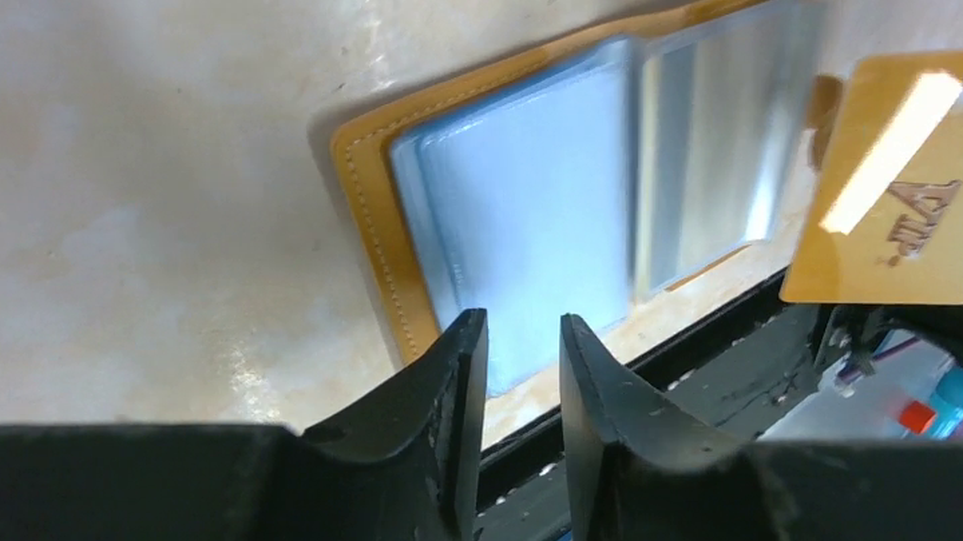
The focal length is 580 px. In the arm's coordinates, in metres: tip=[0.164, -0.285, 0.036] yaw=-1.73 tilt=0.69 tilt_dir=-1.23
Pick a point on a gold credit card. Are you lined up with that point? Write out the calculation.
Gold credit card: pixel (919, 187)
Spot straight below the gripper: (485, 299)
Offset right in the picture ≈ 0.083 m
Offset up in the picture ≈ 0.036 m
Picture right, in the arm's axes = (cos(yaw), sin(yaw)) = (cos(-1.73), sin(-1.73)) = (-0.159, -0.987)
Picture up, in the arm's axes = (-sin(yaw), cos(yaw)) = (0.987, -0.159)
Move = offset right × picture right + offset up × picture up = 0.083 × (-0.159, -0.987) + 0.036 × (0.987, -0.159) = (0.022, -0.088) m
Goal = tip + move = (0.164, -0.285) + (0.022, -0.088) = (0.186, -0.373) m
Length of the move = √(0.022² + (-0.088)²) = 0.091 m
Lined up (within 0.02 m)? 0.091 ≥ 0.02, so no
